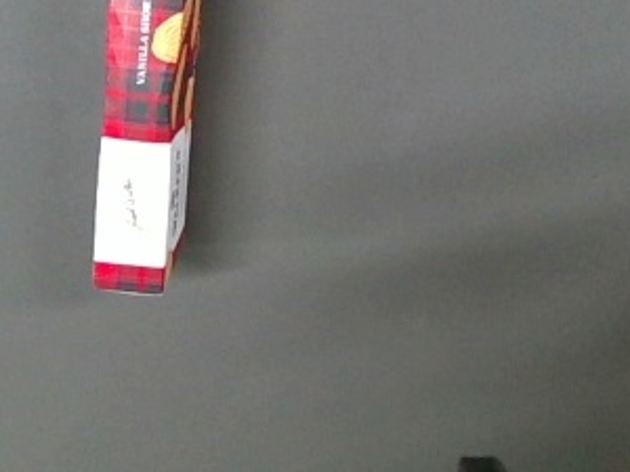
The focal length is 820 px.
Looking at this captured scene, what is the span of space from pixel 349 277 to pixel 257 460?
0.16 meters

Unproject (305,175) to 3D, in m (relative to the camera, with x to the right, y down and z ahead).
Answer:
(-0.007, -0.042, 0.554)

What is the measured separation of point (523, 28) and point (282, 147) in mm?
176

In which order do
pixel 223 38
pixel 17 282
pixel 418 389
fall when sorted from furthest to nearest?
1. pixel 418 389
2. pixel 17 282
3. pixel 223 38

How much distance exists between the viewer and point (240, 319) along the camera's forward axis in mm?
584

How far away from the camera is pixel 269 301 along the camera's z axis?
580mm

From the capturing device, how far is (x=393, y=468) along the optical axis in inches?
24.68

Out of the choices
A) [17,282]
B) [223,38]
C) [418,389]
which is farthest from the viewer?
[418,389]

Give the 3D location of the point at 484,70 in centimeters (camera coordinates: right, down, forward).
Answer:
(11.0, -10.9, 53.7)

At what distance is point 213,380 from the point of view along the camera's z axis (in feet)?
1.96

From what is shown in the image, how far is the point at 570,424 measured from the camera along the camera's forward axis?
62.2 centimetres

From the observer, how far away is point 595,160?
560mm

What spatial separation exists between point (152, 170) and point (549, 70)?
0.888 ft

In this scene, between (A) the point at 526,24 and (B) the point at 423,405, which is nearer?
(A) the point at 526,24

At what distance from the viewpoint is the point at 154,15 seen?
0.42 meters

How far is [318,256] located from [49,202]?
0.621ft

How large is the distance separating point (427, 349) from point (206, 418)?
170 mm

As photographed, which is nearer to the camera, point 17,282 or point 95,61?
point 95,61

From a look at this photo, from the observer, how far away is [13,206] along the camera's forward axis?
55.0 cm

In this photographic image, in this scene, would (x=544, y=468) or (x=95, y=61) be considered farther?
(x=544, y=468)

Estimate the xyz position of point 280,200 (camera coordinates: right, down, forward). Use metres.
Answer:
(-0.024, -0.025, 0.558)

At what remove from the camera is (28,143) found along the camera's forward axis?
1.763 ft

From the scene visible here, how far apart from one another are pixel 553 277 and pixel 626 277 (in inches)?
2.05
